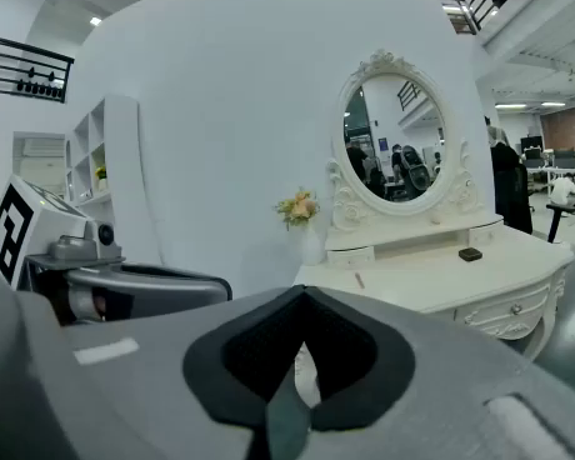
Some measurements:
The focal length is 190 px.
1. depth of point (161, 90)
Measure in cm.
88.6 cm
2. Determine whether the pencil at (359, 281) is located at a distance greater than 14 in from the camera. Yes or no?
Yes
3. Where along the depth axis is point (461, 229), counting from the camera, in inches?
21.4 in
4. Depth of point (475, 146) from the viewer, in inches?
20.9 in
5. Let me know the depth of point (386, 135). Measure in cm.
66.0 cm
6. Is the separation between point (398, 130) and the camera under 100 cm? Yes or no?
Yes
